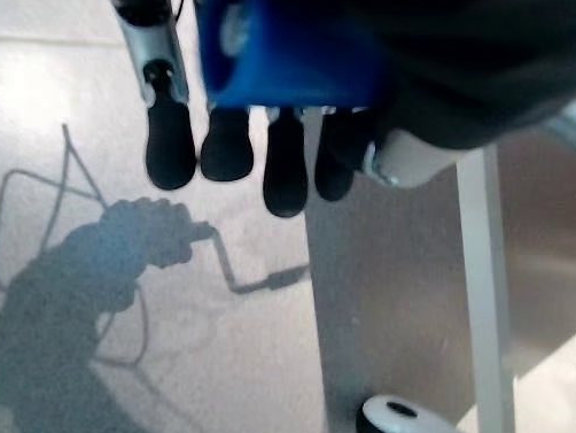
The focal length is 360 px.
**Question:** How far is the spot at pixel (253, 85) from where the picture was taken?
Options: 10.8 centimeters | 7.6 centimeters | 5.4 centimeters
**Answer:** 7.6 centimeters

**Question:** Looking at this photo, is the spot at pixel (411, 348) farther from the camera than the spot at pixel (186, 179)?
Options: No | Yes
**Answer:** Yes

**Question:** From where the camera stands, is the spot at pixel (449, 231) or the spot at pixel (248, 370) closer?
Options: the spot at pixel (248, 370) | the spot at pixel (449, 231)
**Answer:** the spot at pixel (248, 370)

